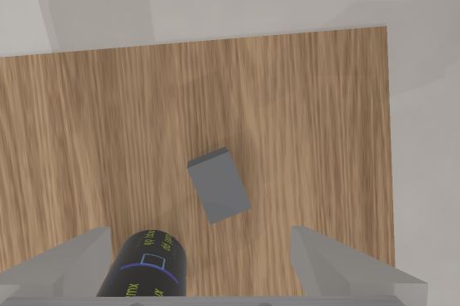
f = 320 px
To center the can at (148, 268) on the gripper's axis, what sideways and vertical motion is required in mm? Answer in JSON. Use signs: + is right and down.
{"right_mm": -37, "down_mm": 51}
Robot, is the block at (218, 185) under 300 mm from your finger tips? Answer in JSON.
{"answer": true}
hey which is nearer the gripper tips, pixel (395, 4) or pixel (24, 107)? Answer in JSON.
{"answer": "pixel (24, 107)"}
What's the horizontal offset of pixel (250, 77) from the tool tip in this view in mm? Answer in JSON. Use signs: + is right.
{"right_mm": 47}
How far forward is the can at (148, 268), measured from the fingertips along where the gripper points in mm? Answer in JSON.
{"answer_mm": 74}
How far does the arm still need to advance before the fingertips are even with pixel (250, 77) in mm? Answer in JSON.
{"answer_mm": 160}
